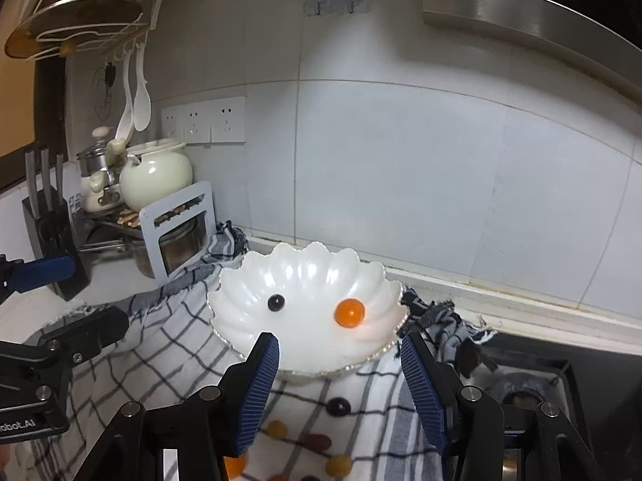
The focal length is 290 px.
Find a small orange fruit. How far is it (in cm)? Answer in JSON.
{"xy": [350, 312], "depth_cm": 41.8}
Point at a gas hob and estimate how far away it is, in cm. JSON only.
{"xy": [567, 387], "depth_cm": 26.8}
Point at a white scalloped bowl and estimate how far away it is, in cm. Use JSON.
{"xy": [252, 309], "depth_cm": 43.5}
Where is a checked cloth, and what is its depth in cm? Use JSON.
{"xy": [165, 350], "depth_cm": 35.7}
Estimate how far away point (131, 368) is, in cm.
31.0
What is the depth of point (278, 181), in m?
0.51
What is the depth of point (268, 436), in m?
0.27
